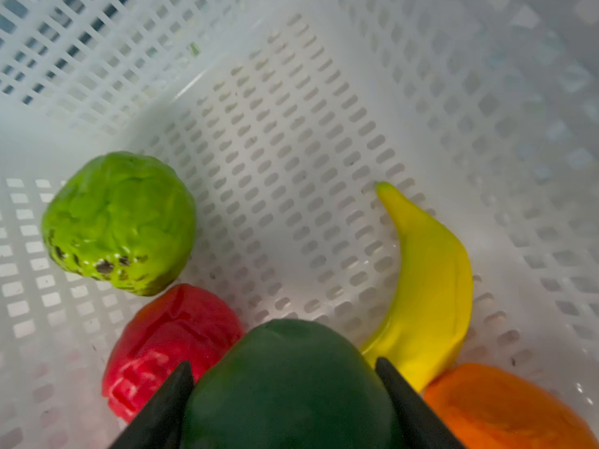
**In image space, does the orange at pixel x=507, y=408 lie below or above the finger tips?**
Below

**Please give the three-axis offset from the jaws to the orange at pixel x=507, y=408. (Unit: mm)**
Right: 86 mm, down: 19 mm, back: 1 mm

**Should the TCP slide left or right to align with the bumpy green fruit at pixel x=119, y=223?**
Left

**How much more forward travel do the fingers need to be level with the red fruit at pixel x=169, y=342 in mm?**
Approximately 22 mm

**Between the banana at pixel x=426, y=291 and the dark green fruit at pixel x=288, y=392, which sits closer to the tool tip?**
The dark green fruit

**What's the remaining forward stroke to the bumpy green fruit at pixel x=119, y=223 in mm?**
Approximately 55 mm

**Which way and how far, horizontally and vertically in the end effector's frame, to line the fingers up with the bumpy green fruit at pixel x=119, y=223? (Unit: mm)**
Left: 77 mm, up: 24 mm

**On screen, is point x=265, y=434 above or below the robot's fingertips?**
Below

